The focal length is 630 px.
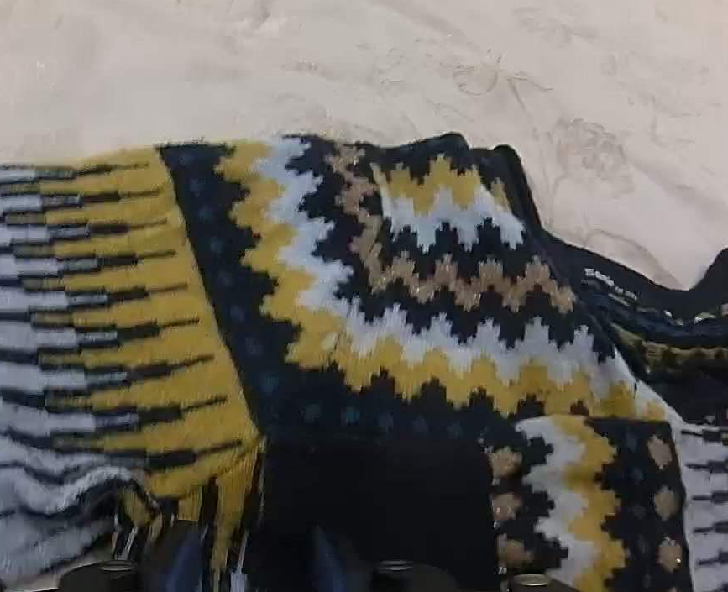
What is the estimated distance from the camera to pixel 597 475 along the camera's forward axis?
0.182m

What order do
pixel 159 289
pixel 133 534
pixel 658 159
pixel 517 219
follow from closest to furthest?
pixel 133 534 → pixel 159 289 → pixel 517 219 → pixel 658 159

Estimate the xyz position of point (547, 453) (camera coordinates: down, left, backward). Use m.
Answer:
(0.046, -0.057, -0.180)

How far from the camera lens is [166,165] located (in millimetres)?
195

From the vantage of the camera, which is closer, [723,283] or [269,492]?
[269,492]

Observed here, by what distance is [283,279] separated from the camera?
0.609ft

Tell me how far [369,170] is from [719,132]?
0.297 meters

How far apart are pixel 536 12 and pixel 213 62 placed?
0.770ft

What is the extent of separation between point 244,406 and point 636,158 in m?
0.259

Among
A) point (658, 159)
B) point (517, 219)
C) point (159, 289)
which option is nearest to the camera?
point (159, 289)

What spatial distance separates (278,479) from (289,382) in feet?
0.094

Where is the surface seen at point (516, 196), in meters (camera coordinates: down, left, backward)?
(-0.040, -0.060, -0.238)

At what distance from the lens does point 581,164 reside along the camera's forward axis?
11.50 inches

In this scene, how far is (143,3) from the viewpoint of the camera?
26.1 cm

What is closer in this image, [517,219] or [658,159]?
[517,219]

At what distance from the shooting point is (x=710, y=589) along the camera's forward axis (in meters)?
0.177

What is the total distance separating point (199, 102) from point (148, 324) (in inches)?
4.39

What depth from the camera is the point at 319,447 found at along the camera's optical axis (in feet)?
0.511

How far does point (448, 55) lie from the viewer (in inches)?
11.94

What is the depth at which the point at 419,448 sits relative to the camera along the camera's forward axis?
0.546 feet

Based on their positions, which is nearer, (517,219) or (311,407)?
(311,407)

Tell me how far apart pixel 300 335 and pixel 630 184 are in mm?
209

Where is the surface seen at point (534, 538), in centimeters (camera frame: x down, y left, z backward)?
(6.7, -5.1, -16.4)
